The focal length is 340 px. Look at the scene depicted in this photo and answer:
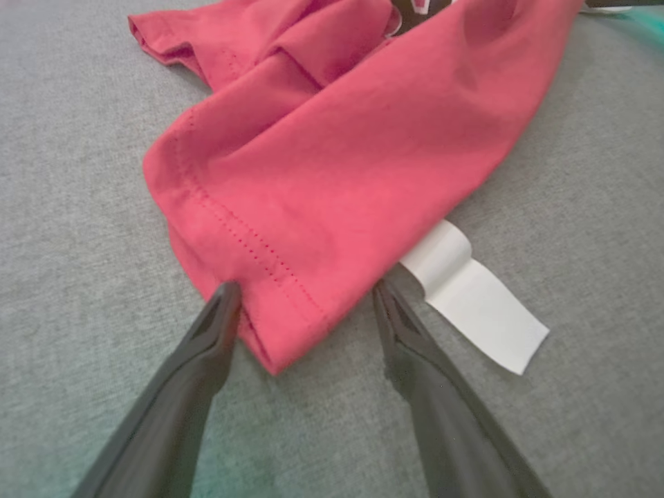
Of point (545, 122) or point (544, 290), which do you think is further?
point (545, 122)

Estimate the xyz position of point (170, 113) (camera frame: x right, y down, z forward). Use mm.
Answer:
(-71, -59, 145)

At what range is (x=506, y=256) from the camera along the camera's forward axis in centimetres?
12.5

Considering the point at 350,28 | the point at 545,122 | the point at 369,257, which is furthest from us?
the point at 545,122

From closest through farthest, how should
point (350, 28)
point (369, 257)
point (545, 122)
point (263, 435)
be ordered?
point (263, 435) → point (369, 257) → point (350, 28) → point (545, 122)

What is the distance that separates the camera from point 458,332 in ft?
0.360

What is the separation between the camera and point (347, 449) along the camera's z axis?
0.089 m

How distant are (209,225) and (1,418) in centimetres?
7.7

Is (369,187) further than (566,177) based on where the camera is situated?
No

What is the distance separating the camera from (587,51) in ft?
0.684

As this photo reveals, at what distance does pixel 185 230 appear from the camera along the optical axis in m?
0.107

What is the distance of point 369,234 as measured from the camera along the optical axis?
0.369ft

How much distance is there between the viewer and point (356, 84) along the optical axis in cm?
12.0

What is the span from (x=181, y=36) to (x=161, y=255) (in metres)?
0.129

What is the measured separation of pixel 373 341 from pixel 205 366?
0.052m

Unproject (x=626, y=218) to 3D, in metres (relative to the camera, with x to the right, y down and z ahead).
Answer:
(0.119, -0.012, 0.143)

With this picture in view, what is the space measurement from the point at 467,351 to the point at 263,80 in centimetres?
11.4

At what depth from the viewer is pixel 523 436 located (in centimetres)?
9.8

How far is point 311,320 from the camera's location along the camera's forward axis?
0.312 feet

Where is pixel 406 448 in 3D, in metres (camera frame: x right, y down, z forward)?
(0.020, 0.055, 0.091)

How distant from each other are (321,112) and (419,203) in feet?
0.151

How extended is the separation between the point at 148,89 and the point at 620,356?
21.6 centimetres
